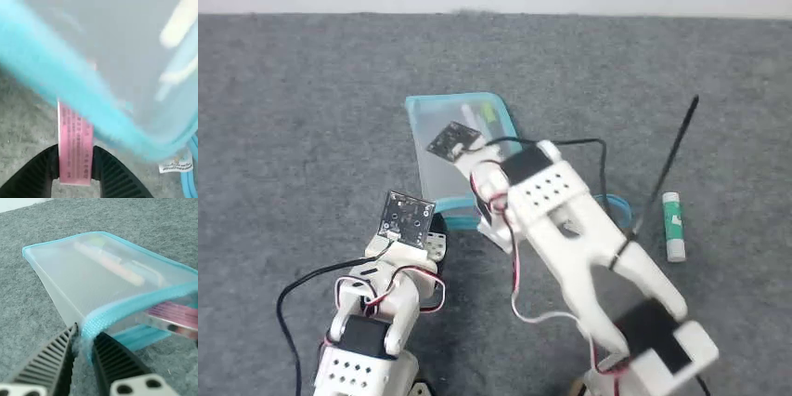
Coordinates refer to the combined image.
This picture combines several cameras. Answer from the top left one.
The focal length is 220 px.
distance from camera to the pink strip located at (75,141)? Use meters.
~0.117 meters
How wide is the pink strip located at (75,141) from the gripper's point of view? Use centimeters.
~1.9 centimeters
